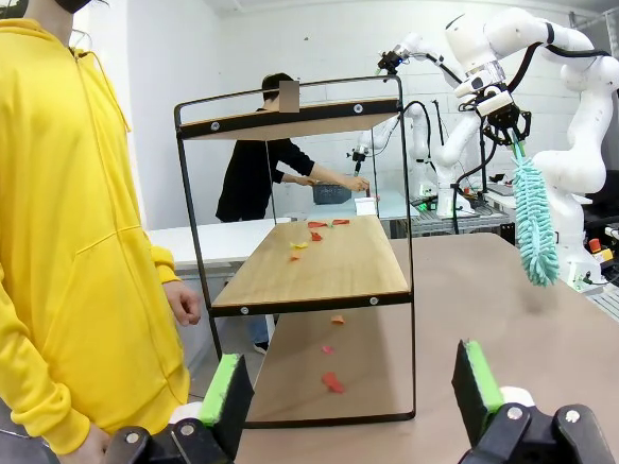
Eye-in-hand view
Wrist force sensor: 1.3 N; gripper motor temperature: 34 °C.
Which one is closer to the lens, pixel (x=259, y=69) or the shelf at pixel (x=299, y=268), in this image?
The shelf at pixel (x=299, y=268), by the look of it.
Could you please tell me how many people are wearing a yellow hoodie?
One person is wearing a yellow hoodie.
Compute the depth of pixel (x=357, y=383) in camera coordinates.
477 millimetres or so.
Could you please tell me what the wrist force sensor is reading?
The wrist force sensor is reading 1.3 N.
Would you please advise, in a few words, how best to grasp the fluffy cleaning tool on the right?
Firmly by its handle.
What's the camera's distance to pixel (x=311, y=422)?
That's 403 millimetres.
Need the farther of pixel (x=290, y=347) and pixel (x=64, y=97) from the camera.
Pixel (x=290, y=347), it's more distant.
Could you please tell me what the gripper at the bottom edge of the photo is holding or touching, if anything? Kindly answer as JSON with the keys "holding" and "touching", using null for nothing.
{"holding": null, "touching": null}
